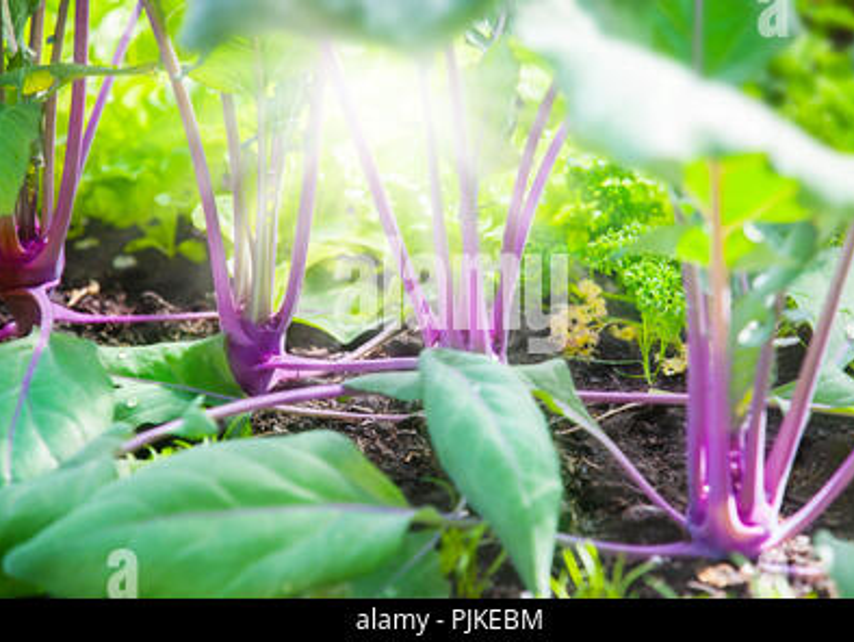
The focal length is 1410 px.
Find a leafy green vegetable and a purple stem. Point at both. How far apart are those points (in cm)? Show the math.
Leafy green vegetable: pixel (230, 523), depth ≈ 49.0 cm
Purple stem: pixel (718, 361), depth ≈ 52.6 cm
Gap in the image plane ≈ 18.5 cm
Depth gap = 52.6 - 49.0 = 3.6 cm
Total distance = √(gap in the image plane² + depth gap²) = √(18.5² + 3.6²) = 18.8 cm
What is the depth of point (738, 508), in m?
0.556
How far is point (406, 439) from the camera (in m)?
0.664
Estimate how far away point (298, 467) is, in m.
0.514
